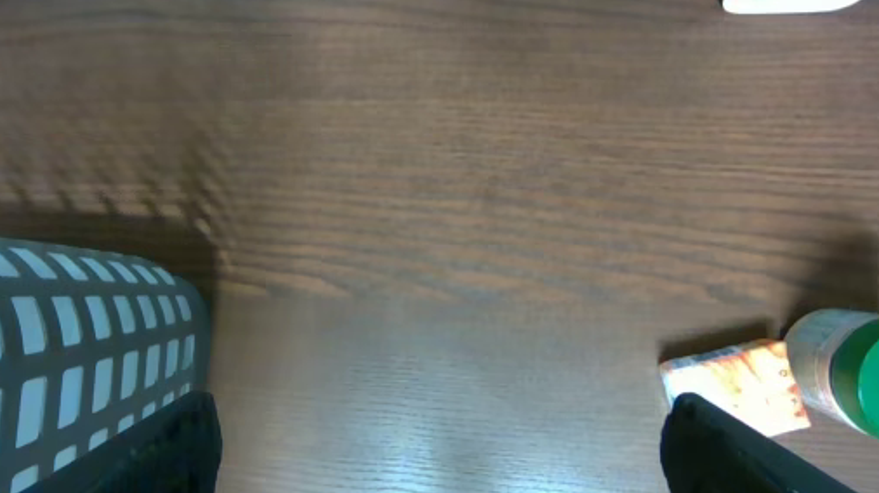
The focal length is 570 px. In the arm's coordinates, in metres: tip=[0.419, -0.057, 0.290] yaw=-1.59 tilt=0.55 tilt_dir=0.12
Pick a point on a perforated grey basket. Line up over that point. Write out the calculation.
Perforated grey basket: pixel (44, 337)
Where the gripper would land: (470, 310)
Gap right in the image ≈ -0.168 m
Gap up in the image ≈ -0.003 m
Image right, in the arm's axes = (cos(yaw), sin(yaw)) = (cos(-1.59), sin(-1.59)) = (-0.019, -1.000)
Image up, in the arm's axes = (-sin(yaw), cos(yaw)) = (1.000, -0.019)
Move = gap right × image right + gap up × image up = -0.168 × (-0.019, -1.000) + (-0.003) × (1.000, -0.019) = (0.000, 0.168) m
New position = tip + move = (0.419, -0.057) + (0.000, 0.168) = (0.419, 0.111) m
Distance to move = √(0.000² + 0.168²) = 0.168 m
Lined up already (within 0.02 m)? 0.168 ≥ 0.02, so no
